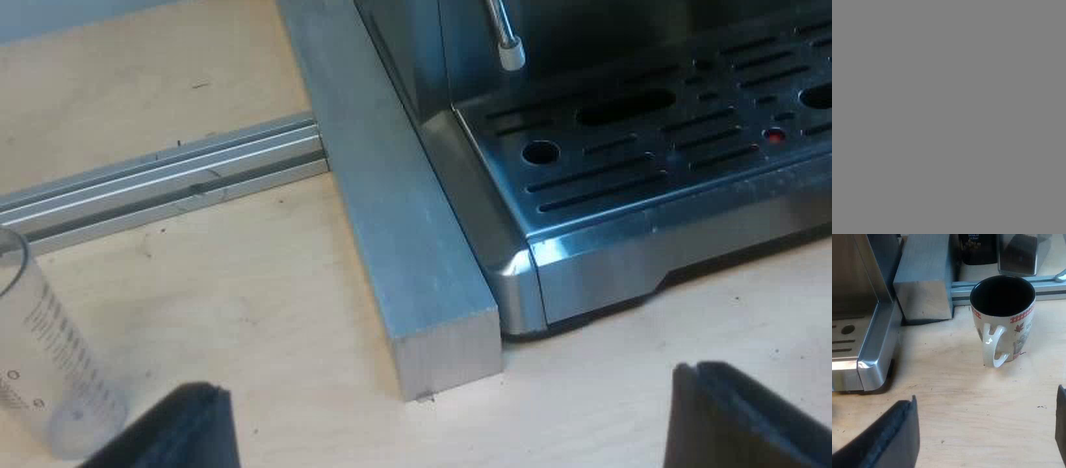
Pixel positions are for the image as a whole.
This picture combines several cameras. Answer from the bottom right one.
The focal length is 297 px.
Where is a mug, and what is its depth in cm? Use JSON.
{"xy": [1023, 334], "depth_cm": 38.4}
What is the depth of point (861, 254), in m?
0.401
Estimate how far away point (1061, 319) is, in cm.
47.6
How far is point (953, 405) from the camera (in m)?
0.388
